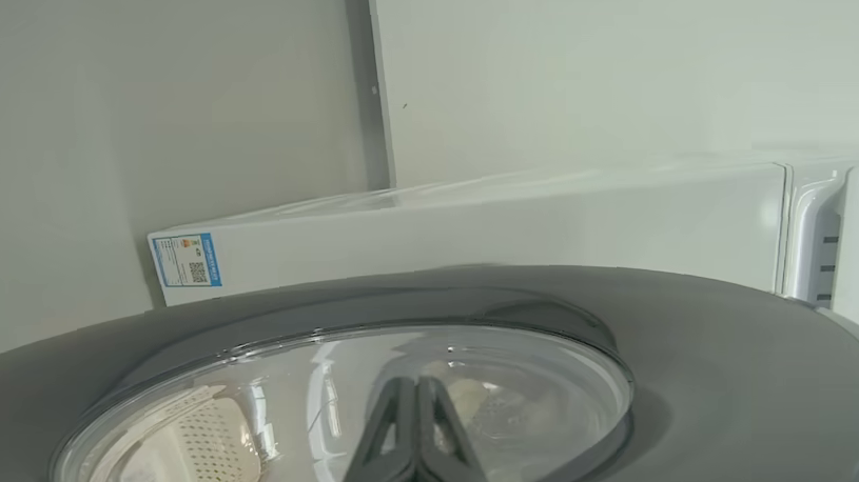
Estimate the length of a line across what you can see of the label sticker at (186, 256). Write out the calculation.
Actual span ≈ 6.7 cm
Endpoints: (184, 235), (190, 286)
Span in pixels = √((190 - 184)² + (286 - 235)²) = 51 px
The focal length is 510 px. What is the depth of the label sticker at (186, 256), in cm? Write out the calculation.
Depth = focal length · actual span / span in pixels = 510 · 6.7 / 51 = 67.0 cm
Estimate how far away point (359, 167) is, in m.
1.148
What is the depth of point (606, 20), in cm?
85.6
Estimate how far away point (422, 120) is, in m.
1.033
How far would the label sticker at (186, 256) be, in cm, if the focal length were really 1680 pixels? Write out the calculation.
Depth = focal length · actual span / span in pixels = 1680 · 6.7 / 51 = 220.7 cm
